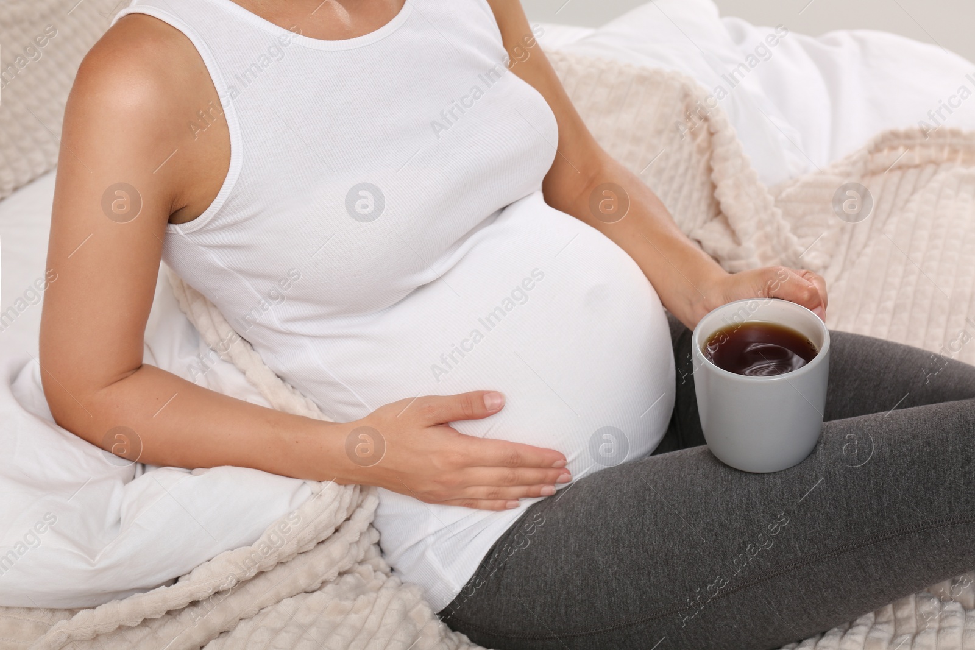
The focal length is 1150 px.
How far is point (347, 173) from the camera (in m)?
0.819
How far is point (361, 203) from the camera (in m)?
0.819
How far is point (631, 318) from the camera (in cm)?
89.2
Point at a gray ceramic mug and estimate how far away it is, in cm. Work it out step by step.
Pixel: (762, 401)
Endpoints: (762, 472), (763, 298)
Size in the image = √((763 − 762)² + (472 − 298)²) = 174 px
True size ≈ 11.2 cm
Depth = focal length × true size ÷ size in the image = 1150 × 11.2 ÷ 174 = 74.0 cm
